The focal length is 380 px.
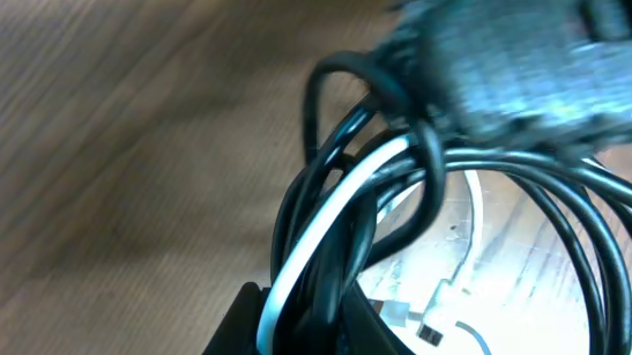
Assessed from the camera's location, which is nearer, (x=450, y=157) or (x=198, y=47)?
(x=450, y=157)

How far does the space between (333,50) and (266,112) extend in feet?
0.212

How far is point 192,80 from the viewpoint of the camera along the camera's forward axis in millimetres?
244

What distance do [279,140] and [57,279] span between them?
0.158 metres

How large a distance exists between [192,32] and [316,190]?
20.5 centimetres

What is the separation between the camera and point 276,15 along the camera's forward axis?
0.843 feet

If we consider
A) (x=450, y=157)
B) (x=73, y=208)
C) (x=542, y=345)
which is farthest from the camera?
(x=542, y=345)

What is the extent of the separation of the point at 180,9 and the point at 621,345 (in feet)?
0.922

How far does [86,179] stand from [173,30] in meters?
0.113

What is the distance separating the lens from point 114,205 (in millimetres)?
227

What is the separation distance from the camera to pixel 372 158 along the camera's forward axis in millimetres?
80

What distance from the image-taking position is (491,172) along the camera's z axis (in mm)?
258

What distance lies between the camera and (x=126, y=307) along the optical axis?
0.220 metres

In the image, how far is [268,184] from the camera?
0.240 meters

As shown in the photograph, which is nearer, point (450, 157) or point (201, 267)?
point (450, 157)

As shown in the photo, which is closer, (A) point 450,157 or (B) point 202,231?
(A) point 450,157

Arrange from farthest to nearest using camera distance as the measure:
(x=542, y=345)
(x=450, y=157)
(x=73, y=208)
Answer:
(x=542, y=345) → (x=73, y=208) → (x=450, y=157)

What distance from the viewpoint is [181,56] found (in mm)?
245

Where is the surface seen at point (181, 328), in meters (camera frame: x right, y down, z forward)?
(-0.081, 0.091, 0.222)

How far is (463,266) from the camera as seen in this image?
0.247 meters

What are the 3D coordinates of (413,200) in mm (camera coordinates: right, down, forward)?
(62, 15, 246)

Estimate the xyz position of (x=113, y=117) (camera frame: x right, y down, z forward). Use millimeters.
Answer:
(-130, -39, 234)

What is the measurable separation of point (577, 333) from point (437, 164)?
0.244 metres
